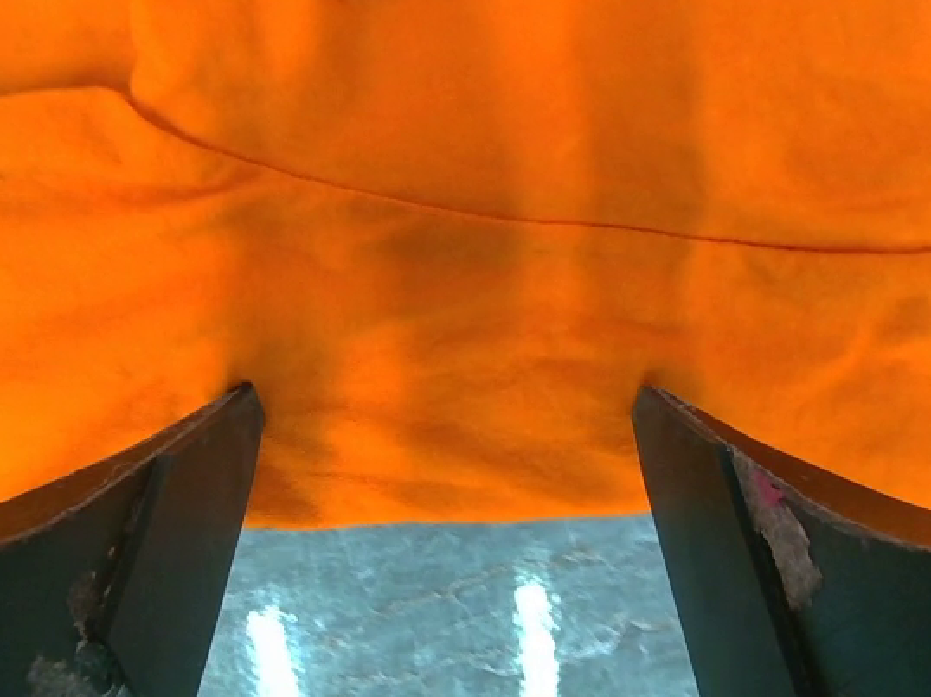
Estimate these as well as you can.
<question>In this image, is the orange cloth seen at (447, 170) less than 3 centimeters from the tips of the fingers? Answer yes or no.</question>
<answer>No.</answer>
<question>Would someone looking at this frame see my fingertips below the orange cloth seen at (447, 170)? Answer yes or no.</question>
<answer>Yes.</answer>
